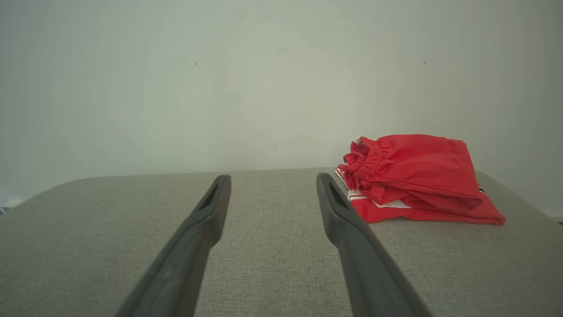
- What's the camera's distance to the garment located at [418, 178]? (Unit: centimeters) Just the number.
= 26.8
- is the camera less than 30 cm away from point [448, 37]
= no
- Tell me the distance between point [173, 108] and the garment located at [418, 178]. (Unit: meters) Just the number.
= 0.574
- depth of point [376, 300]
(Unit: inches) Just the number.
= 2.2
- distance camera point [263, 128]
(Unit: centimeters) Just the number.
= 57.4
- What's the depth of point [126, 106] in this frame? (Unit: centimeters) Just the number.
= 59.1
